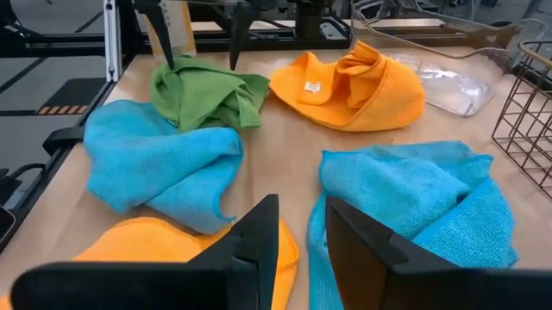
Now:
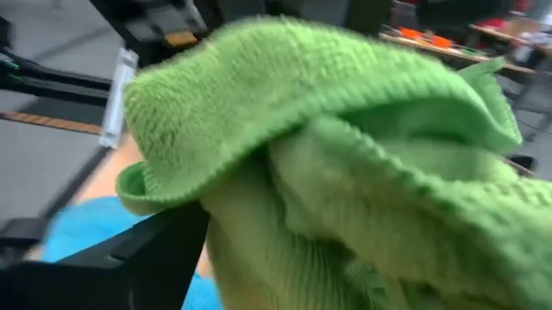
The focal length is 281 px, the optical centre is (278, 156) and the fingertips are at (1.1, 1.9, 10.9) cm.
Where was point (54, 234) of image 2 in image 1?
[89, 126]
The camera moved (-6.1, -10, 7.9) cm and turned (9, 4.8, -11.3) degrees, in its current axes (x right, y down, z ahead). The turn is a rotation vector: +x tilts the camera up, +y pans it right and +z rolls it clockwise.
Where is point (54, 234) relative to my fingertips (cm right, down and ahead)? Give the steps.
Match in image 1: (89, 126)
Lens distortion: small
Corrected for the turn = (89, 126) rotated by (-9, -4.8, 11.3) degrees = (62, 129)
Parallax in y = 129 - 234 = -105 px
Pixels from centre = 129 - 156 = -27 px
Depth = (focal length · move down - pixels from centre · move ahead) / parallax = (281 · (-10) - (-27) · 7.9) / (-105) = (-2810 - (-213.3)) / (-105) = -2596.7 / (-105) = 24.7 cm
Right of the camera ≈ -19.9 cm
Down from the camera ≈ 7.0 cm
Offset = (right, down, depth) - fingertips = (-19.9, 7.0, 24.7) - (1.1, 1.9, 10.9) = (-21.0, 5.1, 13.8) cm
If I closed now, would that point be between the fingertips? no
